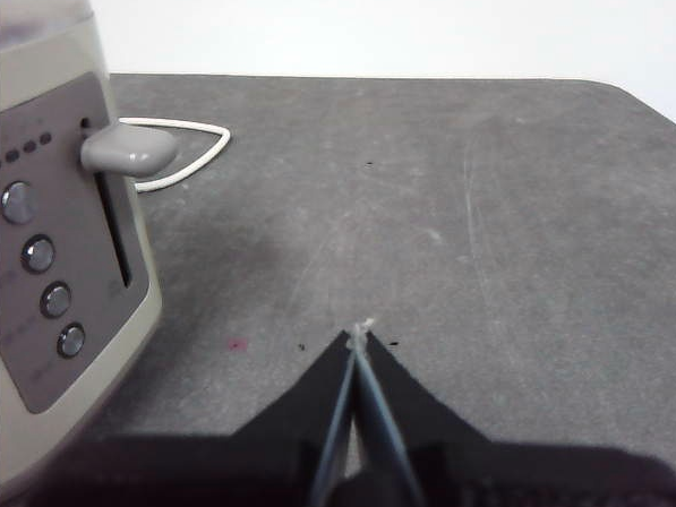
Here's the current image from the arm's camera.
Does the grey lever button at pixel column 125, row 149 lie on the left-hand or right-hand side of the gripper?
left
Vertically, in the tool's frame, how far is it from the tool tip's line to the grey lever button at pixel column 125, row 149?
up 0.036 meters
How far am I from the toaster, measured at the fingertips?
roughly 0.130 meters
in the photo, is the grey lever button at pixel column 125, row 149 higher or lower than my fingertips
higher
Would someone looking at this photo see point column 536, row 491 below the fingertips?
yes
